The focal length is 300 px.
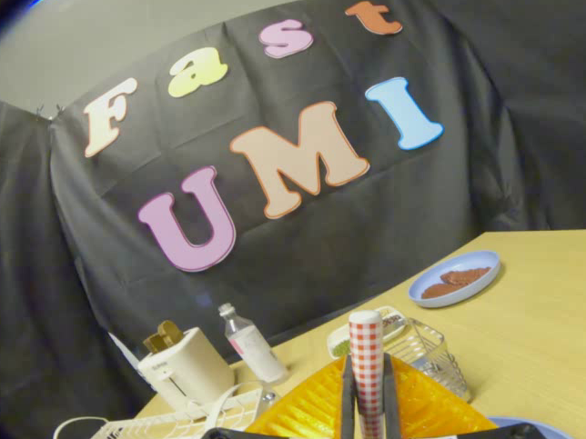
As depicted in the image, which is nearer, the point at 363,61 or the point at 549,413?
the point at 549,413

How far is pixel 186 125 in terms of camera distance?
0.942 m

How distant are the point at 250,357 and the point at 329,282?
0.447m

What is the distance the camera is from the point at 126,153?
0.956m

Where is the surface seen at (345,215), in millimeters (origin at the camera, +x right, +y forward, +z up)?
(158, 900, 13)

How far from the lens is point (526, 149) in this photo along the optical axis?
0.810 metres

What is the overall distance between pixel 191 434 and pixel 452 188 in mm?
1026

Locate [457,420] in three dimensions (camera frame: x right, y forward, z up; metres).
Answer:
(0.050, 0.066, -0.078)

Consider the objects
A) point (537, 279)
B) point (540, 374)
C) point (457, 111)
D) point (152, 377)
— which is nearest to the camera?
point (540, 374)

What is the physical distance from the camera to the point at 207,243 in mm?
919

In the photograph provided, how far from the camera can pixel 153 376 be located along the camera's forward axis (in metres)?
0.432

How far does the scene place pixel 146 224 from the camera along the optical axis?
934 millimetres

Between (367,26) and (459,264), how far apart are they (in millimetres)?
1095

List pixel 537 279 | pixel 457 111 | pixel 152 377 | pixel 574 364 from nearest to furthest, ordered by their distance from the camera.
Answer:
pixel 574 364, pixel 537 279, pixel 152 377, pixel 457 111

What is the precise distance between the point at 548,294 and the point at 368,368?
383 millimetres

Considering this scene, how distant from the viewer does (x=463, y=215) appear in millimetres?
826

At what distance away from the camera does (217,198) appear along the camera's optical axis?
3.022 feet

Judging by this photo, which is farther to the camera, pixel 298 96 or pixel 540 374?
pixel 298 96

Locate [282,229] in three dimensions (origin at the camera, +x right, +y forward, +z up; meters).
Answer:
(-0.033, 0.907, -0.034)

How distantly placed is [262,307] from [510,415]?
31.89 inches

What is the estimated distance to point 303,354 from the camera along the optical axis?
0.590 meters

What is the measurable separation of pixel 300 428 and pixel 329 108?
0.990 m
